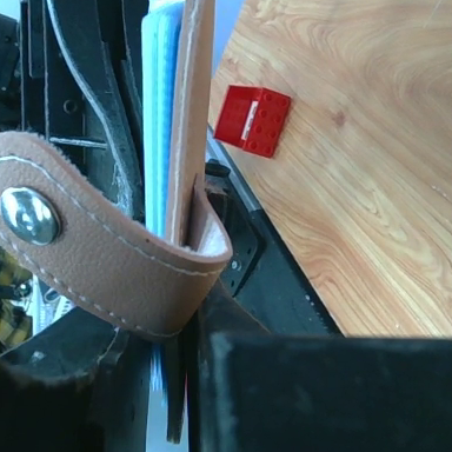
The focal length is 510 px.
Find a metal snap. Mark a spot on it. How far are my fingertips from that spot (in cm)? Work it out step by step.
Where the fingertips would meet: pixel (171, 259), depth: about 14.9 cm
Metal snap: pixel (28, 214), depth: about 7.5 cm
Ahead = object depth - fingertip depth = 7.5 - 14.9 = -7.4 cm
Right of the fingertips: about -1.8 cm
Down from the fingertips: about -1.6 cm
Distance = sqrt(ahead^2 + right^2 + down^2) = sqrt((-7.4)^2 + (-1.8)^2 + (-1.6)^2) = 7.8 cm
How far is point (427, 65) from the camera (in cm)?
33.4
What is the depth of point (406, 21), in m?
0.36
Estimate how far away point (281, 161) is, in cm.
48.9
